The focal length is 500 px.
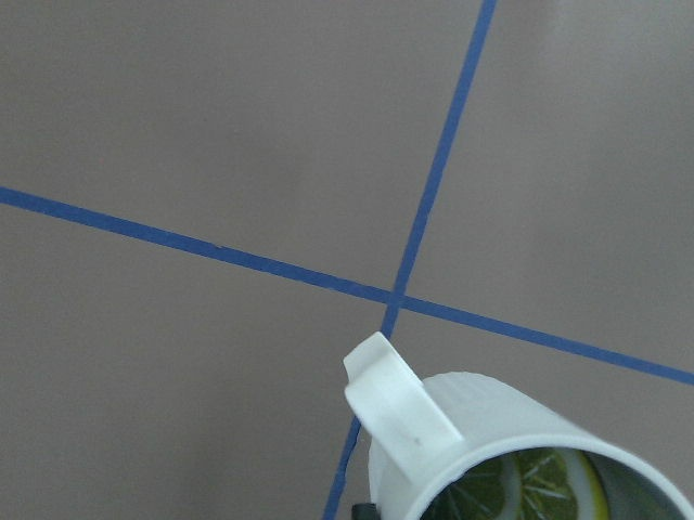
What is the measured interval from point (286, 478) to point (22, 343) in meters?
0.200

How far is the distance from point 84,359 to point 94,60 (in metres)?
0.190

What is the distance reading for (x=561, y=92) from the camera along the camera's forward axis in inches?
14.87

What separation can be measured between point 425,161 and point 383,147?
0.033 metres

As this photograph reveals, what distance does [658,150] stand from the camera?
40.1 cm

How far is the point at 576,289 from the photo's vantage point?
40.0cm

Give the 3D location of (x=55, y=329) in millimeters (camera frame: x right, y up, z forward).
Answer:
(-188, -43, 325)

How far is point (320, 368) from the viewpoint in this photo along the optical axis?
0.364m

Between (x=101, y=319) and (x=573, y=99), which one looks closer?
(x=101, y=319)

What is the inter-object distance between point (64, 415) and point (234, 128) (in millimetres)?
220

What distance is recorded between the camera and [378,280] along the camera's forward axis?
36.6 cm

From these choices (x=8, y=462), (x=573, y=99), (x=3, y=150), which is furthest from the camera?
(x=573, y=99)

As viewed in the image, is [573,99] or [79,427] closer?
[79,427]

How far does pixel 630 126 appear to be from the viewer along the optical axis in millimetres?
393

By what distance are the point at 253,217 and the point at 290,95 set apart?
0.279 feet

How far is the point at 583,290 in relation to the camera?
0.402 meters

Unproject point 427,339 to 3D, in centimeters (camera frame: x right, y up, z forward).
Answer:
(6.0, -5.8, 37.9)

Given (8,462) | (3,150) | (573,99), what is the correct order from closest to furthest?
(3,150) < (8,462) < (573,99)

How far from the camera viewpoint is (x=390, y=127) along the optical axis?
1.162ft

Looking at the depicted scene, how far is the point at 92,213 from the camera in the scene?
12.65 inches

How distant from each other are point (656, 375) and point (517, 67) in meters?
0.281

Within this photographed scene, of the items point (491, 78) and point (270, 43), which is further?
point (491, 78)

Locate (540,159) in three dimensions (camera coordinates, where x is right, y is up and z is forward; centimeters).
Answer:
(14.6, 7.8, 38.1)
